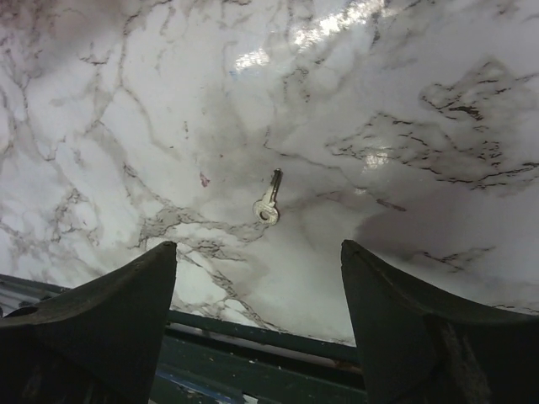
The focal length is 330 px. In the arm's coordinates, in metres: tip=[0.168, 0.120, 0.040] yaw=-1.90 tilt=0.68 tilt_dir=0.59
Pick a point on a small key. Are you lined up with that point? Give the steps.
Small key: pixel (264, 209)
Going straight down, the gripper lands at: (289, 220)
Error right in the image ≈ -0.015 m
Error up in the image ≈ 0.003 m
Image right, in the arm's axes = (cos(yaw), sin(yaw)) = (cos(-1.90), sin(-1.90)) = (-0.323, -0.946)
Image up, in the arm's axes = (-sin(yaw), cos(yaw)) = (0.946, -0.323)
Move = error right * image right + error up * image up = -0.015 * (-0.323, -0.946) + 0.003 * (0.946, -0.323) = (0.008, 0.013) m
Target = tip + move = (0.168, 0.120) + (0.008, 0.013) = (0.176, 0.133) m
Length of the move = sqrt(0.008^2 + 0.013^2) = 0.015 m
Lined up (within 0.02 m)? 0.015 < 0.02, so yes
